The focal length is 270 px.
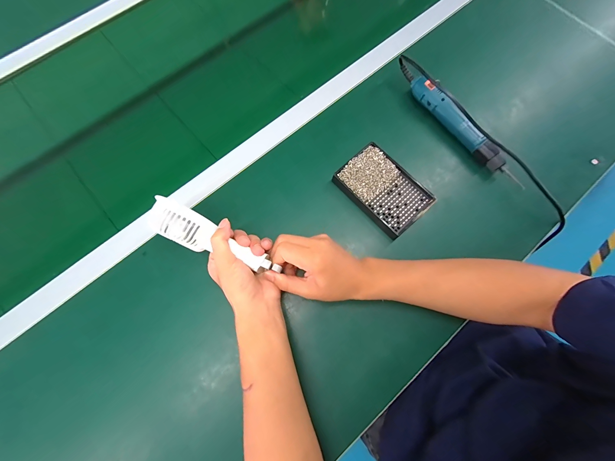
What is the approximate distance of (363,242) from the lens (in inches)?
16.21

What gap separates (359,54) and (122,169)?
4.494 ft

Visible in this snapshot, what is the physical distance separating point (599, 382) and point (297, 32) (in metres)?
1.536

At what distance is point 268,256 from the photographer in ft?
1.099

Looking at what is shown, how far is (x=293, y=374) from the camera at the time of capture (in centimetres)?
31.8

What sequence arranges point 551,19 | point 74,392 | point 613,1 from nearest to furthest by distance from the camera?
point 74,392 → point 551,19 → point 613,1

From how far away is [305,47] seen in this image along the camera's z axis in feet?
4.322

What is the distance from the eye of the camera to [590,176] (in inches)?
16.71

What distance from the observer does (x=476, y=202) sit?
0.423 metres

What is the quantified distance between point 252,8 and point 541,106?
129.7cm

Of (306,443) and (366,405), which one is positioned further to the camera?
(366,405)

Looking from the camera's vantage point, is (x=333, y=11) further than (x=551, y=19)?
Yes

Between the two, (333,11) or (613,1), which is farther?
(333,11)

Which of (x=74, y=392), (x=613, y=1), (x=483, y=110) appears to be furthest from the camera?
(x=613, y=1)

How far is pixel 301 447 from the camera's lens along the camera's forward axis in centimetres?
28.4

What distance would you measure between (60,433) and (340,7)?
1.691 m

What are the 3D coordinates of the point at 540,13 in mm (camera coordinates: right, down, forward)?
(452, -421, 513)

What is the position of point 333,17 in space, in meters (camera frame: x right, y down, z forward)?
(0.125, -1.038, 1.294)

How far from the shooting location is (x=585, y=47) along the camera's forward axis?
0.501m

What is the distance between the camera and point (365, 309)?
37.5 centimetres

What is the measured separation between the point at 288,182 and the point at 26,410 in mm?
475

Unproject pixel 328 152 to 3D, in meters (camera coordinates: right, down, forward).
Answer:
(0.035, -0.130, 0.443)

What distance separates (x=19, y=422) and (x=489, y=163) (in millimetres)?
767
